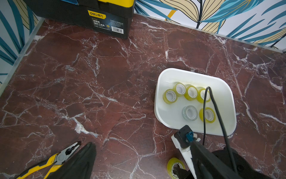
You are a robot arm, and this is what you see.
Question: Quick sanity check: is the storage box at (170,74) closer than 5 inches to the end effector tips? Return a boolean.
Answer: false

